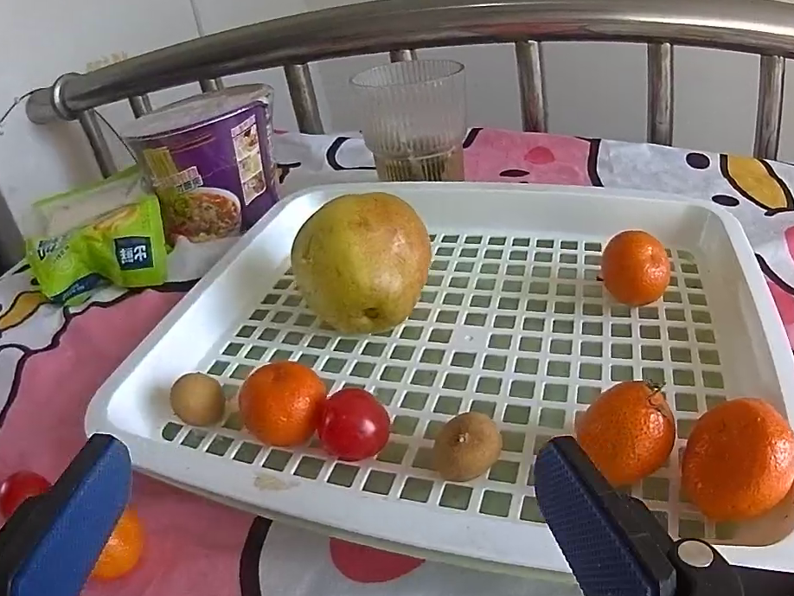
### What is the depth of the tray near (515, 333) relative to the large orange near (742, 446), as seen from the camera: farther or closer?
farther

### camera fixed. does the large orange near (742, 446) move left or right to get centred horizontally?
left

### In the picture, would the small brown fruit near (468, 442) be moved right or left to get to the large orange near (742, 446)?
right

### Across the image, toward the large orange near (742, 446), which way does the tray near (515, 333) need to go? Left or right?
right

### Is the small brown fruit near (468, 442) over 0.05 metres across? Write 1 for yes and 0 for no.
0

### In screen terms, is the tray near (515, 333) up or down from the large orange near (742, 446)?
up

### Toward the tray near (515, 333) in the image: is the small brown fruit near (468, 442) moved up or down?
up

